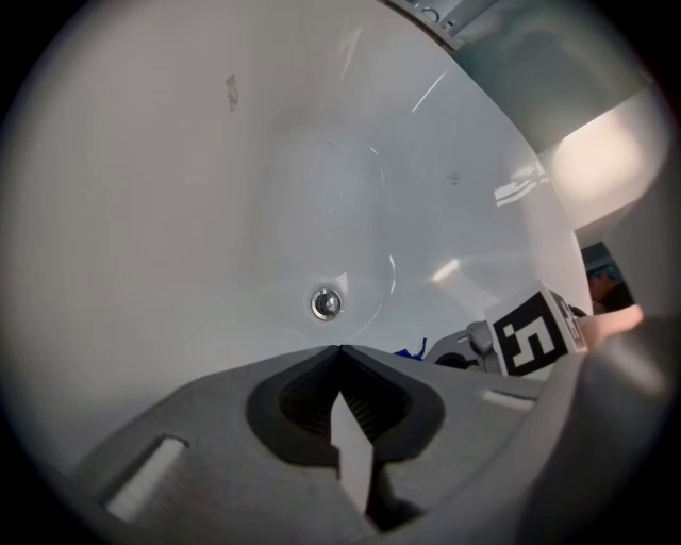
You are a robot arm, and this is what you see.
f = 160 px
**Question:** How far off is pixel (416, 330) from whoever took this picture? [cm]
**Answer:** 32.5 centimetres.

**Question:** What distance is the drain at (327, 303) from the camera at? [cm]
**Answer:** 34.6 centimetres.

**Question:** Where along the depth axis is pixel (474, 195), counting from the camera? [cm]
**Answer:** 29.6 centimetres.

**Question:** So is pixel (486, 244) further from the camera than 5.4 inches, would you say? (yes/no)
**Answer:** Yes.

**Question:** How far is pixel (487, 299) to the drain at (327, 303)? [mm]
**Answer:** 334 millimetres.

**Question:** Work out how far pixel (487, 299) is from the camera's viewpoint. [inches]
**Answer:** 9.7 inches.

